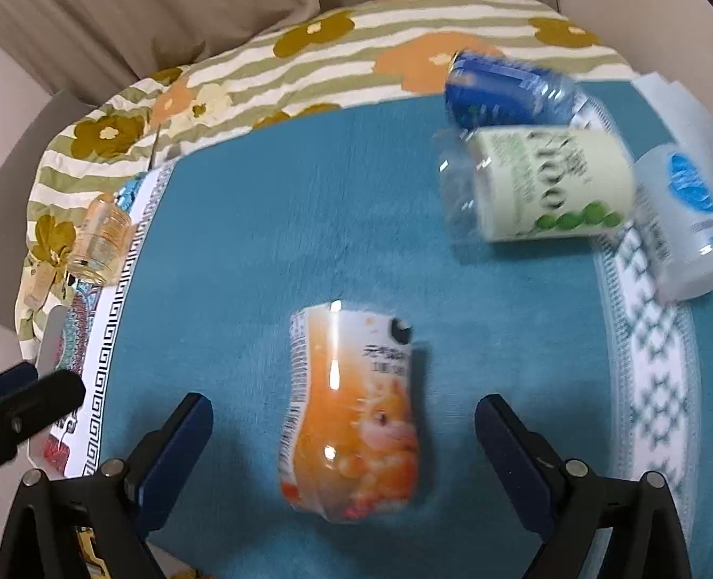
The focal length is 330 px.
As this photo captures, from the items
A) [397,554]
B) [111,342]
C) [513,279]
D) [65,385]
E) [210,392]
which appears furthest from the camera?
[111,342]

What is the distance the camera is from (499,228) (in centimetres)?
14.9

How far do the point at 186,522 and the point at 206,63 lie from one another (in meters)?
1.29

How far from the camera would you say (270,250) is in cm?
23.0

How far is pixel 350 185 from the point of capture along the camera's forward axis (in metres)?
0.23

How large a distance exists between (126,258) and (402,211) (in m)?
0.29

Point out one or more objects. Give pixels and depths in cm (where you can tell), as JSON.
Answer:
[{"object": "blue cup", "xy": [506, 90], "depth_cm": 16.2}, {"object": "white bottle", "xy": [687, 223]}, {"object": "orange cup", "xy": [354, 415], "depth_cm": 11.4}, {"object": "green-labelled cup", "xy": [538, 189], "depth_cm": 13.1}]

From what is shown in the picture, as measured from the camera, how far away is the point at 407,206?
21.0 centimetres

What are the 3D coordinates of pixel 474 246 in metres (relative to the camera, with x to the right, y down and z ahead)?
(0.070, -0.026, 0.185)

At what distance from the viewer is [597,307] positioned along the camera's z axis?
0.15 m

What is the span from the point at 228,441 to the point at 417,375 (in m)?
0.12

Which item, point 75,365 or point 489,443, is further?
point 75,365

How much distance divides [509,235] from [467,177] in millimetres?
37

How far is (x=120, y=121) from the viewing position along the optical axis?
895 millimetres

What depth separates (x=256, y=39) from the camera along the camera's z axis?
2.874 feet

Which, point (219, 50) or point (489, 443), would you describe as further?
point (219, 50)

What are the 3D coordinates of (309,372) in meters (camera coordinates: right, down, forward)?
(-0.018, 0.033, 0.125)

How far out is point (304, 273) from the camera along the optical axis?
213mm
